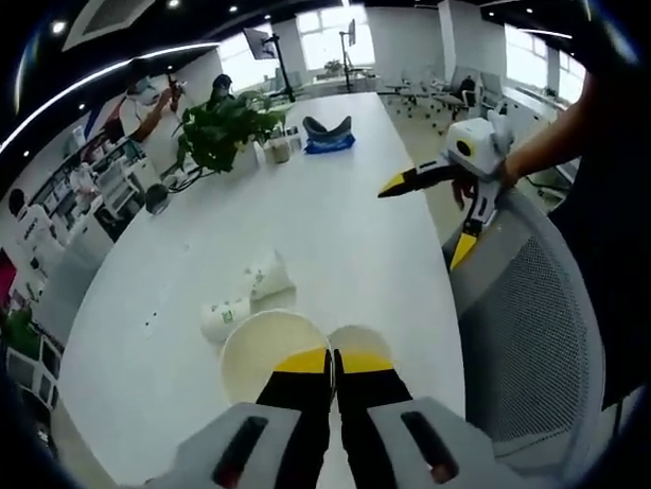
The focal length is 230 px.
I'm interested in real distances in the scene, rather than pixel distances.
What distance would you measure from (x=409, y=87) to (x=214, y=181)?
13.859ft

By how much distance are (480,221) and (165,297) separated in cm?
61.4

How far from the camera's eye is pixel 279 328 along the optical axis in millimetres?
117

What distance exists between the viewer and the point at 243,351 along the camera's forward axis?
0.119 meters

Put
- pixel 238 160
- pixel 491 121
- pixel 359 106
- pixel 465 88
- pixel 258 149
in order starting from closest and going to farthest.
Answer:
1. pixel 491 121
2. pixel 238 160
3. pixel 258 149
4. pixel 359 106
5. pixel 465 88

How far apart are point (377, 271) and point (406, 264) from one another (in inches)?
2.06

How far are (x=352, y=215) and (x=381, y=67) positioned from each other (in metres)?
5.019

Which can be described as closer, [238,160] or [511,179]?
[511,179]

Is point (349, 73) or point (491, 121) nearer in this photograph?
point (491, 121)

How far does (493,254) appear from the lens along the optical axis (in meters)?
0.281

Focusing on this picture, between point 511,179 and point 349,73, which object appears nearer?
point 511,179

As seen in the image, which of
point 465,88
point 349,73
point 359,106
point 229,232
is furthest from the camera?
point 349,73

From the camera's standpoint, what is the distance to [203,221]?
23.35 inches

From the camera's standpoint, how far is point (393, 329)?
0.982 feet

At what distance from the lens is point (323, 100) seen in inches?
58.37

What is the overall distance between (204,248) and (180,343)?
24.9cm

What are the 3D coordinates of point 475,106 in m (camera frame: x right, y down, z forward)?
(1.895, -1.741, 1.965)

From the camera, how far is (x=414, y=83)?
3375 millimetres

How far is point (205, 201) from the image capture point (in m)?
0.678

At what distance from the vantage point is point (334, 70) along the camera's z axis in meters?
3.112

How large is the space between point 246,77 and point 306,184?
5334 millimetres

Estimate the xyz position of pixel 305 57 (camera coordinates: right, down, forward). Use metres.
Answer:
(-0.469, -4.239, 3.794)

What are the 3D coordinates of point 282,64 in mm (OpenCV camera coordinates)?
(-415, -1700, 1591)
